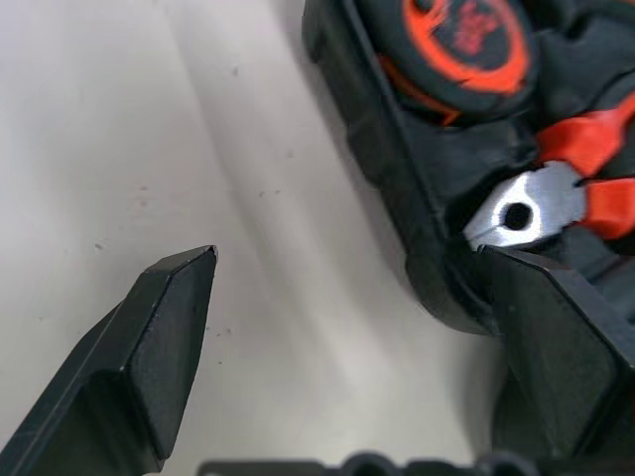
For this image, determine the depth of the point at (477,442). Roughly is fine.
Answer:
~127 mm
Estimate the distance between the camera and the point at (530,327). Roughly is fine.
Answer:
~80 mm
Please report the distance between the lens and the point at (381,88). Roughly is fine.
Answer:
~108 mm
